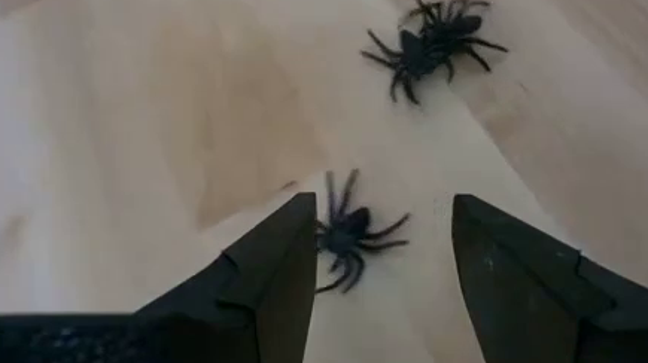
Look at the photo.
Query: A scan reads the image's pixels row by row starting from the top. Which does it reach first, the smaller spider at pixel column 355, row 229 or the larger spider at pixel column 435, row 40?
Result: the larger spider
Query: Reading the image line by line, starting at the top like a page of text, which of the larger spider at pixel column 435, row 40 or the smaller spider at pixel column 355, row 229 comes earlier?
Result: the larger spider
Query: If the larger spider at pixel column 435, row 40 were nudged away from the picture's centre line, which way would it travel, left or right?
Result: right
